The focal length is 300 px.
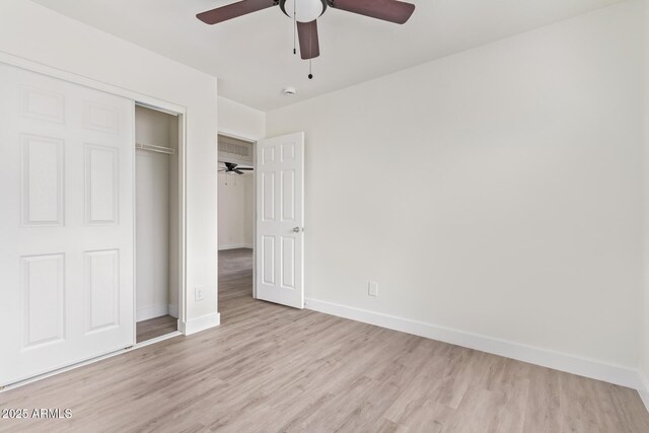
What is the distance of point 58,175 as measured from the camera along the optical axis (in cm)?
221

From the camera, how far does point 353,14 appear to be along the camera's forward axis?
2162 mm

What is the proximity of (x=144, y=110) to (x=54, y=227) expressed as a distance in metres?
1.65

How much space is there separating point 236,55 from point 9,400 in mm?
2975

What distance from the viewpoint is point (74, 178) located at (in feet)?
7.52

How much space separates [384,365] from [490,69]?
2.60 meters

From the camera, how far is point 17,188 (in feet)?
6.68

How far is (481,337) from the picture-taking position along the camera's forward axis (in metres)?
2.59

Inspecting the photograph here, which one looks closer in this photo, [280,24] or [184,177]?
[280,24]

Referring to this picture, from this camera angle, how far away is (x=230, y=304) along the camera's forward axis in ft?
12.7

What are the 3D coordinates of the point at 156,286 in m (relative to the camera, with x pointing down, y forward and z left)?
(0.80, 3.46, 1.93)

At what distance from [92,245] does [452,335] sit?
3143mm

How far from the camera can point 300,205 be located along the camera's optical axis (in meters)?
3.66

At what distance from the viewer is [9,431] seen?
1.60m

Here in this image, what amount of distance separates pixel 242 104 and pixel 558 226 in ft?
11.8

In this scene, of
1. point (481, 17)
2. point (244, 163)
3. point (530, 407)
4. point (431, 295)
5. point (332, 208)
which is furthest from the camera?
point (244, 163)

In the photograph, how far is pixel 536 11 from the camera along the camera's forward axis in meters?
2.14

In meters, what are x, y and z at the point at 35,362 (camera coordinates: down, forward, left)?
(1.03, 2.12, 2.03)

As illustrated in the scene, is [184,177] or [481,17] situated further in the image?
[184,177]

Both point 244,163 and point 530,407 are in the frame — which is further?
point 244,163

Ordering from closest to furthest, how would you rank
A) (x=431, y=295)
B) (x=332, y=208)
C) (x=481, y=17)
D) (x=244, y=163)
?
(x=481, y=17), (x=431, y=295), (x=332, y=208), (x=244, y=163)

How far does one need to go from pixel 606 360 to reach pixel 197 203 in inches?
141

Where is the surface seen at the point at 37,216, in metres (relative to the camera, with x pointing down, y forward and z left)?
(0.00, 2.12, 2.03)
